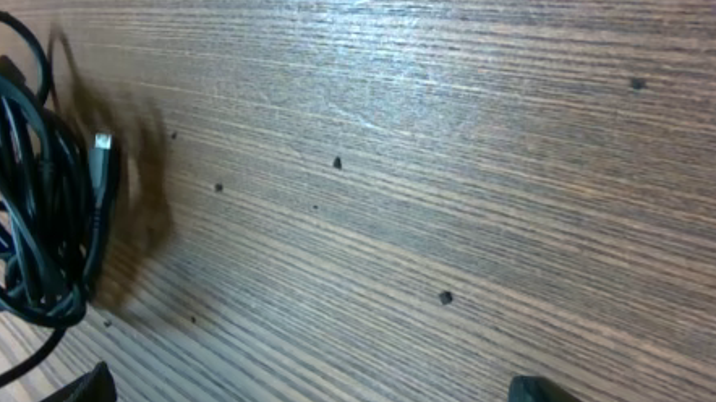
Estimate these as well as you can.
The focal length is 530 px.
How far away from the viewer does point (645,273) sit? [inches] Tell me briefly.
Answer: The camera is 4.8 inches from point (645,273).
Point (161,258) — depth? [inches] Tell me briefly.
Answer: I'd say 8.8 inches.
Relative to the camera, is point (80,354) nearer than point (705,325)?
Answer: no
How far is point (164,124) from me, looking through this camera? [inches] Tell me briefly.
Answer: Its depth is about 8.5 inches.
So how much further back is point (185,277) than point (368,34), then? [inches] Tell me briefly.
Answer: Around 2.3 inches, I think.
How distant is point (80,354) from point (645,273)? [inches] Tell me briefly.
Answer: About 10.6 inches, straight-line.
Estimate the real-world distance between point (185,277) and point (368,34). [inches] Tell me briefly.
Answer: Close to 4.9 inches.
